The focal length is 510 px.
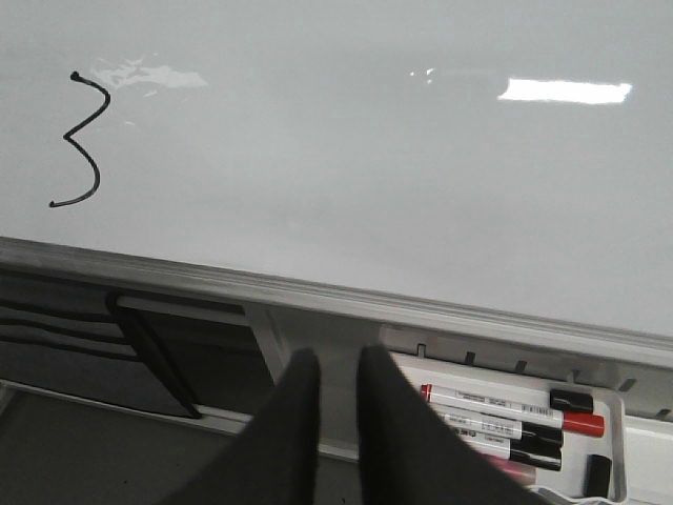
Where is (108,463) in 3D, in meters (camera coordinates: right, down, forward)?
(-0.491, 0.470, 1.101)

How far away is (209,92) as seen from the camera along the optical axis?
0.306 metres

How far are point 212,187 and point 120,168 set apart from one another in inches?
2.62

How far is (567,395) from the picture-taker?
1.381 ft

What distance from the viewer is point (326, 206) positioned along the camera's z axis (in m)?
0.311

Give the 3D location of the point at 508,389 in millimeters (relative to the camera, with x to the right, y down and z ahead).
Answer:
(140, 124, 432)

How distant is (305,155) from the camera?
303 millimetres

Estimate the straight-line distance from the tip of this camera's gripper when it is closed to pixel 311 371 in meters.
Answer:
0.021

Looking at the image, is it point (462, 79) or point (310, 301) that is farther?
point (310, 301)

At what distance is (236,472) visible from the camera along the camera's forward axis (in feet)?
0.224

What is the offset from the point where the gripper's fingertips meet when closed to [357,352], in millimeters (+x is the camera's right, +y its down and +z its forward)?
(14, 69, 348)

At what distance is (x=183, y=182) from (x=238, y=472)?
285 mm

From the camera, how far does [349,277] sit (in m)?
0.322

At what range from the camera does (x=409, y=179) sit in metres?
0.292

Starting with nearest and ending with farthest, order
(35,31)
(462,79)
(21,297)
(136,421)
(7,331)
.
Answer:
(462,79) < (35,31) < (21,297) < (7,331) < (136,421)

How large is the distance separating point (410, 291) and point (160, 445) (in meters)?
0.998

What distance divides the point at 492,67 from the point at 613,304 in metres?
0.146

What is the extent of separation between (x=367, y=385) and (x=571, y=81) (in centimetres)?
21.9

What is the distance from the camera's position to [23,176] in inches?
14.18

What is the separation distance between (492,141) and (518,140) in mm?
13

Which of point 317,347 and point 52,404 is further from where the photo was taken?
point 52,404

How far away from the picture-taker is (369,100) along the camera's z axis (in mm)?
282

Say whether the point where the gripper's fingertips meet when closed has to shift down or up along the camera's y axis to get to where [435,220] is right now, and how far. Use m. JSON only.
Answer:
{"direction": "up", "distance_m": 0.044}

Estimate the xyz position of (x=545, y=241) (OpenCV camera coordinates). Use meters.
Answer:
(0.113, 0.000, 0.285)

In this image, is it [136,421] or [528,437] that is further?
[136,421]

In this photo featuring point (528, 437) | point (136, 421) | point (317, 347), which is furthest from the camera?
point (136, 421)

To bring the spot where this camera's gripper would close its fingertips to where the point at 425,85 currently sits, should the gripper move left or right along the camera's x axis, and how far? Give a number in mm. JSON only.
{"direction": "right", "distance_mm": 44}
